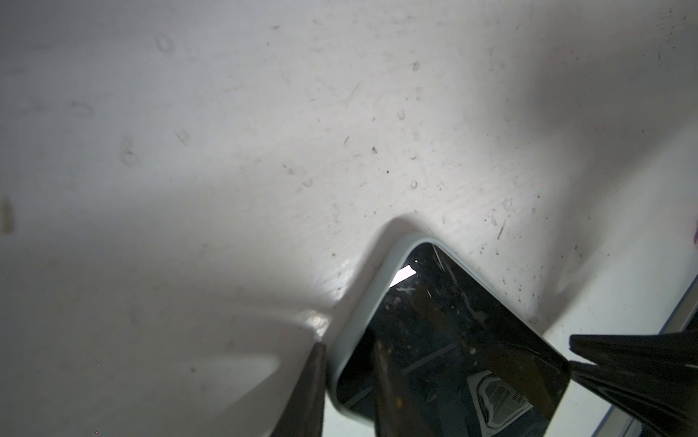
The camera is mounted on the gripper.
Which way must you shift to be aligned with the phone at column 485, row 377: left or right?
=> I'd say right.
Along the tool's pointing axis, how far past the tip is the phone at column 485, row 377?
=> Around 12 mm forward.
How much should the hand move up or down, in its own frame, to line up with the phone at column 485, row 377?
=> You'd move 33 mm down.
